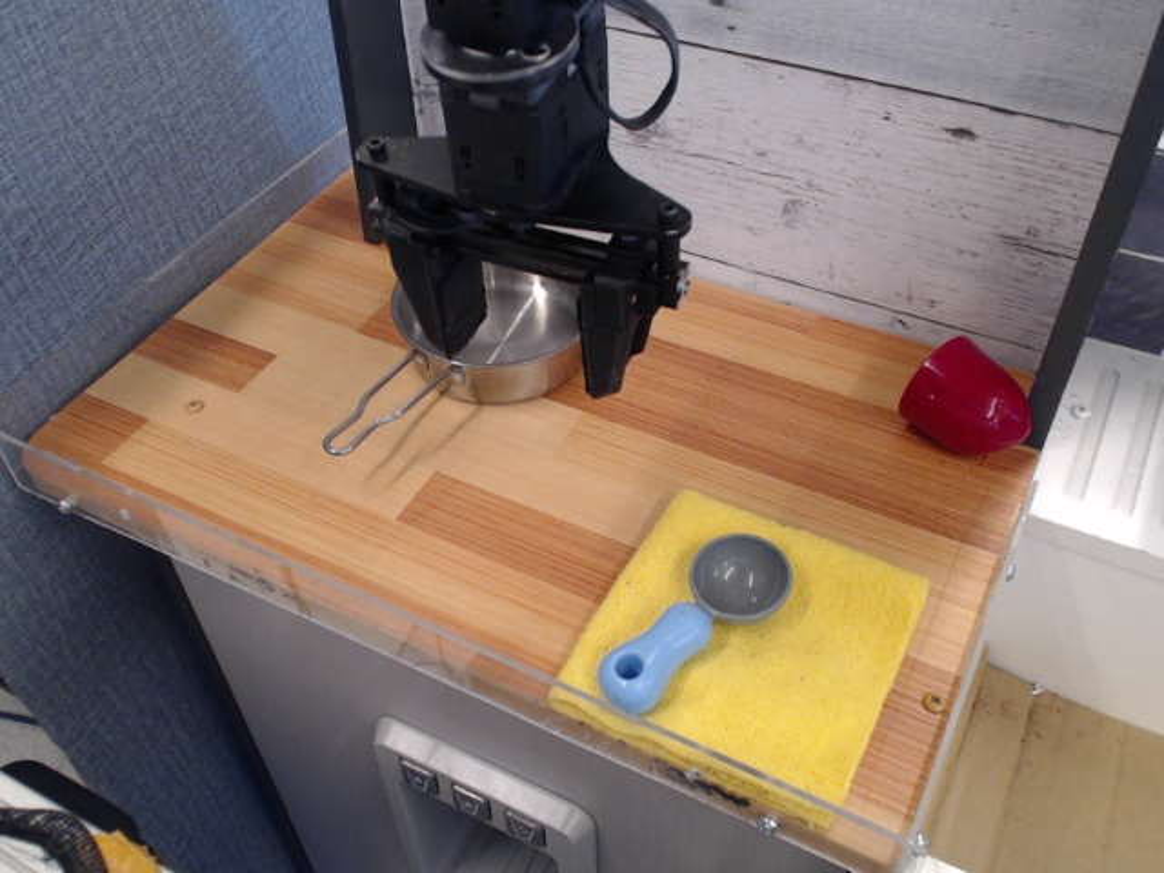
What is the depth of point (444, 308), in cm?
34.5
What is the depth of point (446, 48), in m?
0.270
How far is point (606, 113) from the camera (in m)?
0.317
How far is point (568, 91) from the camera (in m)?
0.287
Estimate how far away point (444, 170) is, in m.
0.314
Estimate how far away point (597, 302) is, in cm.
30.8
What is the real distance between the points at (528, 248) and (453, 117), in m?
0.047
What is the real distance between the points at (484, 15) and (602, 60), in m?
0.054
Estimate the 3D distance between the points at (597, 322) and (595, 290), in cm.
1.2
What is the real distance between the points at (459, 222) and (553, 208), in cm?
3.9
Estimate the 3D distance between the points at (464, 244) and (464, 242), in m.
0.001
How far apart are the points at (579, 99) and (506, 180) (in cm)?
3.0
